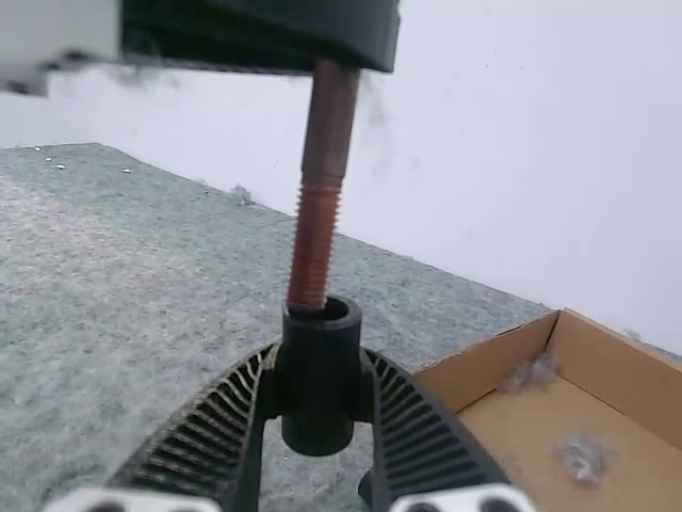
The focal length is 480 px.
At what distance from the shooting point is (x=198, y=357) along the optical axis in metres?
0.25

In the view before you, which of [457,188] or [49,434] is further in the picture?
[457,188]

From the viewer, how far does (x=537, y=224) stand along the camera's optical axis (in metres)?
0.35

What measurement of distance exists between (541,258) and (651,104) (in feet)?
0.40

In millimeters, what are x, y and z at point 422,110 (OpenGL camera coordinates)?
(65, 107, -363)

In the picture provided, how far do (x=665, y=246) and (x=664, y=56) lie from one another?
12.1cm

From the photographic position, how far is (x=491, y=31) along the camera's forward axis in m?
0.32

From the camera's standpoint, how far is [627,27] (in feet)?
0.94

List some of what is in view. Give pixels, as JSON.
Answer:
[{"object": "black sleeve", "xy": [317, 368]}]

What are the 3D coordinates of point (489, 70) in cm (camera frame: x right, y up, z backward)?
(10.6, 12.5, -33.4)

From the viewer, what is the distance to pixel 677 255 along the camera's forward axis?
1.051ft

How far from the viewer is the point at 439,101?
1.167 feet

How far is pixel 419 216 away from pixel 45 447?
291 millimetres

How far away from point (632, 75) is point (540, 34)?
0.06 meters

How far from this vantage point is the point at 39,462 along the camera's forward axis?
183 mm

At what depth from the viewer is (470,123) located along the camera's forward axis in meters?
0.35

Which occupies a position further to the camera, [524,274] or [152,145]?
[152,145]

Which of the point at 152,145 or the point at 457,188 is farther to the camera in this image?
the point at 152,145
